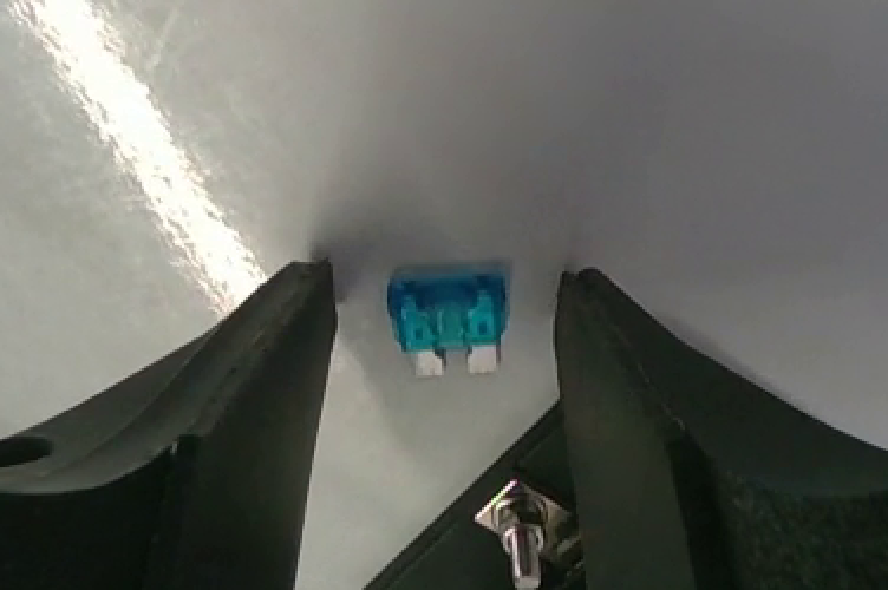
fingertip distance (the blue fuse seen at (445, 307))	6 mm.
